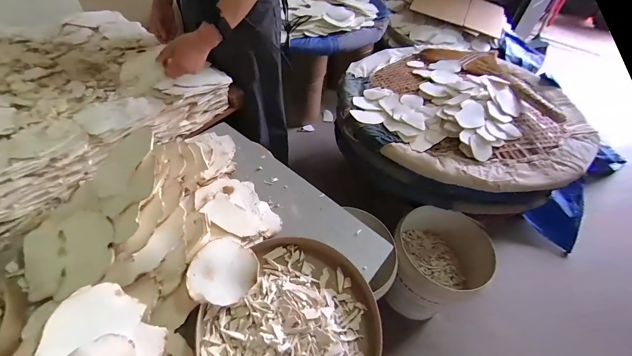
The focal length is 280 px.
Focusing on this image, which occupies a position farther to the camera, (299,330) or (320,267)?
(320,267)

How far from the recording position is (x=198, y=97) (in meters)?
0.74

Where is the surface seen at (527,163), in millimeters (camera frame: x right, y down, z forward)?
(573, -39, 759)

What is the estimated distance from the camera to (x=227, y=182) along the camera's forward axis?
653mm

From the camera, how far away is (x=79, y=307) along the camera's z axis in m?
0.41

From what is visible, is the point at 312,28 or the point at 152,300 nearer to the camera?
the point at 152,300

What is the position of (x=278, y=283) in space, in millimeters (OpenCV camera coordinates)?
(-70, 196, 518)

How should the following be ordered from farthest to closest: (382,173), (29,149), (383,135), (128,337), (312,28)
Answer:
(312,28) → (382,173) → (383,135) → (29,149) → (128,337)

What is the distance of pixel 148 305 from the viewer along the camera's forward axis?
0.46 metres

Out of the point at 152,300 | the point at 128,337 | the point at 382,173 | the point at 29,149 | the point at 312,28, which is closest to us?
the point at 128,337

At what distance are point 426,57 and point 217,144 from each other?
1.02m

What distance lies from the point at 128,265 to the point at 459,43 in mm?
1823

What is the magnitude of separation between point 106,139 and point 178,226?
0.28m

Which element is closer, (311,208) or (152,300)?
(152,300)

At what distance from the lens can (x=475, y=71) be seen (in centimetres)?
104.9

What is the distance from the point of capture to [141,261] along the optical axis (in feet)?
1.58

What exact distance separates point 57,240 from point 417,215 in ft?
3.11

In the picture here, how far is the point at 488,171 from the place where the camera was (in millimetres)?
756

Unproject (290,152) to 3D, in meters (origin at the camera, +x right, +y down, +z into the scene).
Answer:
(-0.146, -0.144, 1.596)

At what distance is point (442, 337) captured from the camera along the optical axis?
3.214ft

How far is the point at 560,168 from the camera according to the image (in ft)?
2.42

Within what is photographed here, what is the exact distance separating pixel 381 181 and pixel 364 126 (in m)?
0.22

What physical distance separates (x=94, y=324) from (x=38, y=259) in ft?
0.70
